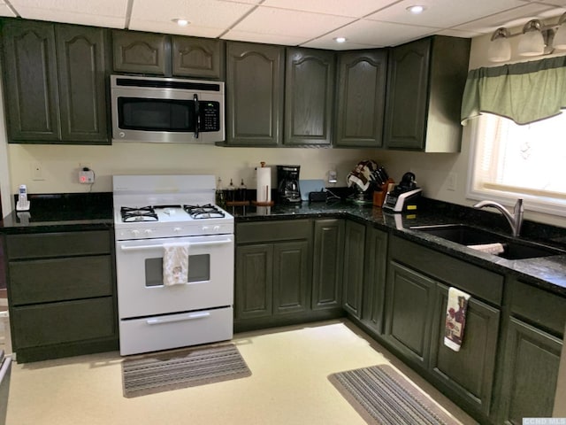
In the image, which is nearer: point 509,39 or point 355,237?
point 509,39

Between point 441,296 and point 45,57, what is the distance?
2806 millimetres

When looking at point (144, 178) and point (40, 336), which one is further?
point (144, 178)

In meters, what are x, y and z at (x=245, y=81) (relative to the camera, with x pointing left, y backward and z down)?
(0.28, -3.23, -0.96)

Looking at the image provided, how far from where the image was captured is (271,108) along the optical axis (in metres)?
3.34

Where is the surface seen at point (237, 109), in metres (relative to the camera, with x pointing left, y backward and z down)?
(0.34, -3.24, -0.76)

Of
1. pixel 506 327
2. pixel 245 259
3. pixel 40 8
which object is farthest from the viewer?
pixel 245 259

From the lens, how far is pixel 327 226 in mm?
3297

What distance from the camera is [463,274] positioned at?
2.27 m

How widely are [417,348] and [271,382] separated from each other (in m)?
0.90

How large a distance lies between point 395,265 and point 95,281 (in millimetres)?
1916

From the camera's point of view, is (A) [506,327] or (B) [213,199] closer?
(A) [506,327]

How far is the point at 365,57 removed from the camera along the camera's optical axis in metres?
3.39

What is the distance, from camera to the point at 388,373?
2754mm

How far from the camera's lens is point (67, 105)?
2877 mm

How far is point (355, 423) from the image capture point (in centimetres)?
228

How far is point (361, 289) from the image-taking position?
3.20 metres

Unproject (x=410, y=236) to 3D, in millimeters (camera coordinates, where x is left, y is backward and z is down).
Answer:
(-764, -2625, 145)

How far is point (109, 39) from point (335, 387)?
8.60ft

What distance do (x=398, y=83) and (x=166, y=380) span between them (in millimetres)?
2587

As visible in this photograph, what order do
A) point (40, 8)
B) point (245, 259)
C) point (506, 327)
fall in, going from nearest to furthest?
point (506, 327)
point (40, 8)
point (245, 259)

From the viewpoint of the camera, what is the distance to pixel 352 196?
382cm

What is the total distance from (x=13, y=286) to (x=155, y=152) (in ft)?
4.34
